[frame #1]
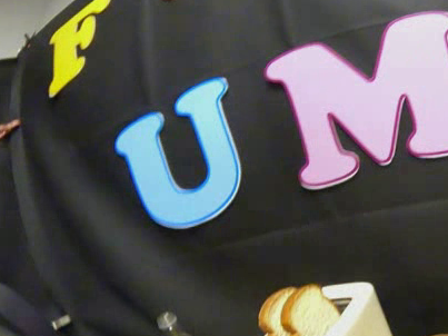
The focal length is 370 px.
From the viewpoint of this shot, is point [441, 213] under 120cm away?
Yes
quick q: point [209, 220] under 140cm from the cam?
Yes
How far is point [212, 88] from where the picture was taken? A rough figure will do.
81cm
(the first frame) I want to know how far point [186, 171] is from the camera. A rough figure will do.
85cm
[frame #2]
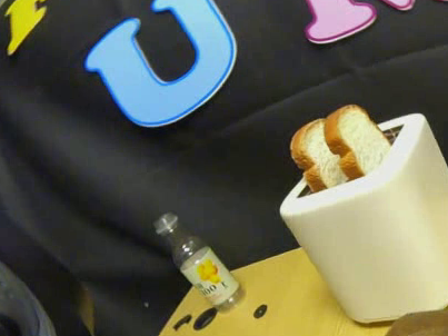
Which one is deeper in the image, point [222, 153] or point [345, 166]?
Point [222, 153]
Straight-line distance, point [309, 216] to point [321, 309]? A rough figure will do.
19cm
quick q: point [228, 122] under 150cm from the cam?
Yes
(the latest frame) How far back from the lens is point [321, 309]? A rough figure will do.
40cm
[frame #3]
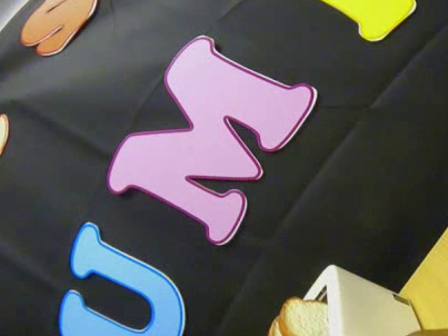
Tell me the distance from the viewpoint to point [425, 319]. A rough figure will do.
43cm
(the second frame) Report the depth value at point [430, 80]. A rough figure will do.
52cm
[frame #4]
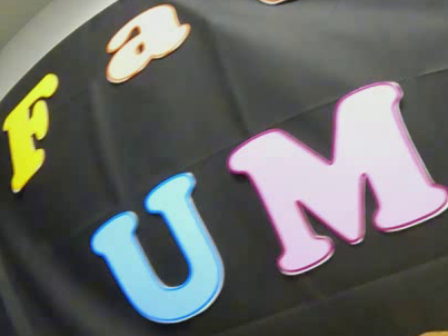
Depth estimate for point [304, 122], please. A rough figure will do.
74cm
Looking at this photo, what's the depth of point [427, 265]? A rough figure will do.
59cm
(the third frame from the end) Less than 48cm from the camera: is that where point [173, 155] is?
No
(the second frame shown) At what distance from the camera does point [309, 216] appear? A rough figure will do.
30cm
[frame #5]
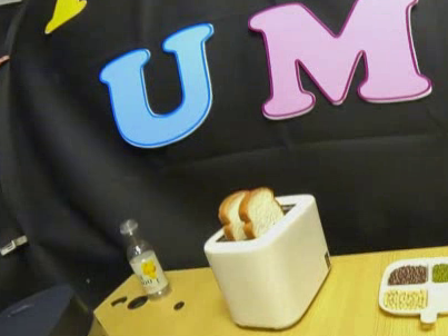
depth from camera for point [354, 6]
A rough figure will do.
72cm
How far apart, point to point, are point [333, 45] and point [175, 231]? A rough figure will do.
65cm
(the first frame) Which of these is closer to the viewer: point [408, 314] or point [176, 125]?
Point [408, 314]
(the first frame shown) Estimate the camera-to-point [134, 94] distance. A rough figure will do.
92cm
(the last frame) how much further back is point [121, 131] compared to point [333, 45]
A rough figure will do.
22cm
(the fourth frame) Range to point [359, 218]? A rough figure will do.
66cm
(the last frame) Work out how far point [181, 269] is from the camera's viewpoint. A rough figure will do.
91cm
